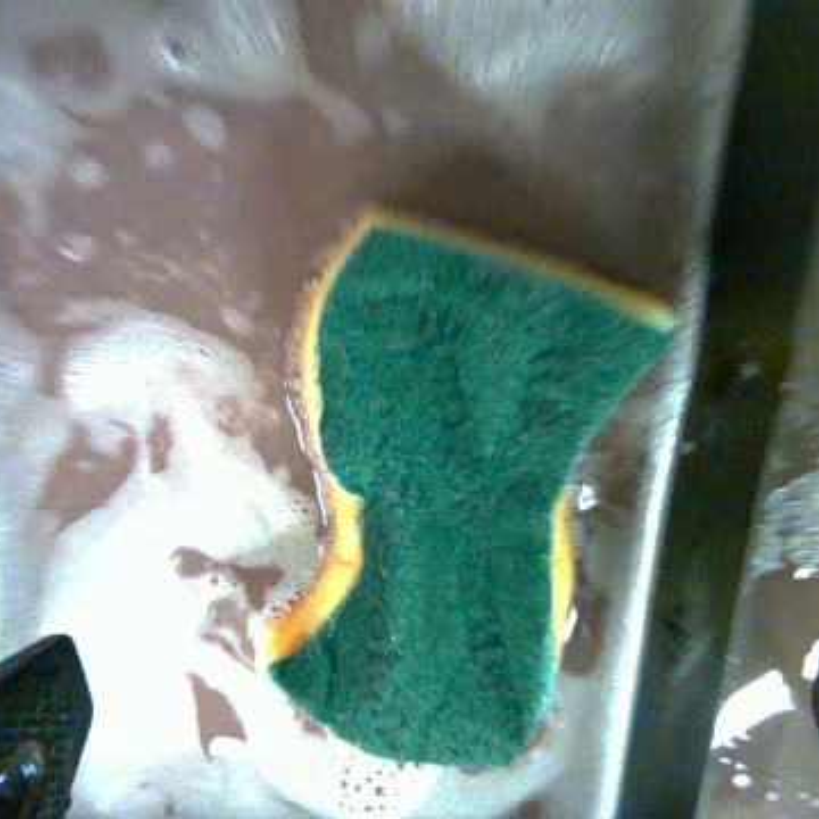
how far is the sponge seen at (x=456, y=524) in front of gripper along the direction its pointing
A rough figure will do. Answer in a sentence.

The forward offset of the sponge seen at (x=456, y=524) from the gripper's fingertips along the tool axis is 57 millimetres.

